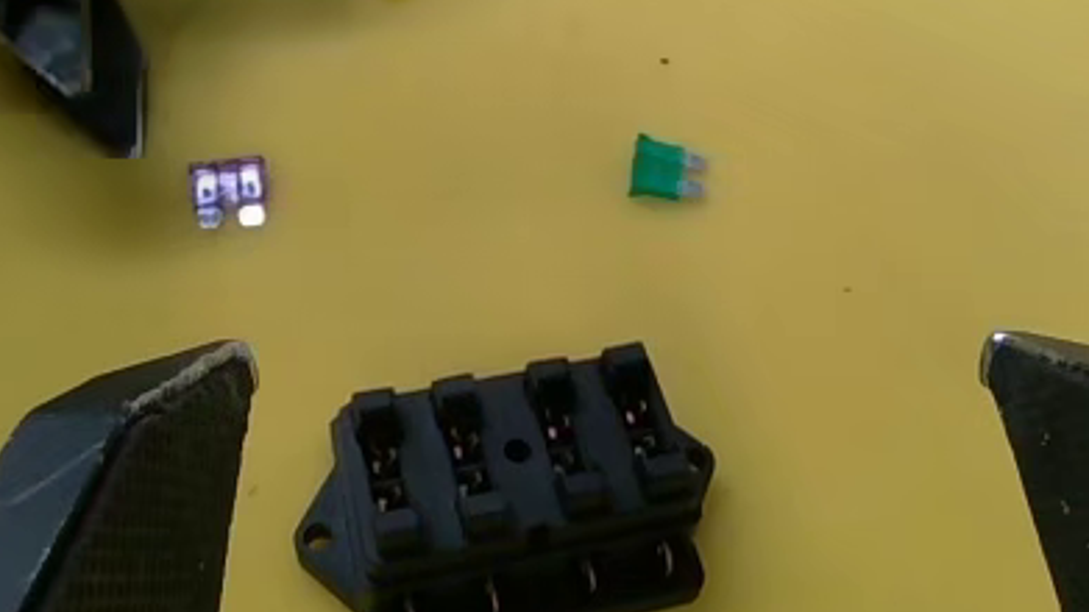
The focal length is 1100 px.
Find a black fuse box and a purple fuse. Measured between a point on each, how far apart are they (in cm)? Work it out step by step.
Black fuse box: at (491, 513), depth ≈ 18.7 cm
Purple fuse: at (226, 187), depth ≈ 25.9 cm
Gap in the image plane ≈ 9.0 cm
Depth gap = 25.9 - 18.7 = 7.2 cm
Distance = √(gap in the image plane² + depth gap²) = √(9.0² + 7.2²) = 11.5 cm
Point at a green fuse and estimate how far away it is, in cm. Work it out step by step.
Pixel: (667, 173)
Edge pixels: (632, 165), (702, 171)
Span in the image = √((702 - 632)² + (171 - 165)²) = 70 px
Real span ≈ 1.8 cm
Distance = focal length · real span / span in the image = 1100 · 1.8 / 70 = 28.3 cm
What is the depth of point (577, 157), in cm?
27.3
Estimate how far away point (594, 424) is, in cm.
20.5
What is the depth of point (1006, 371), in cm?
10.3
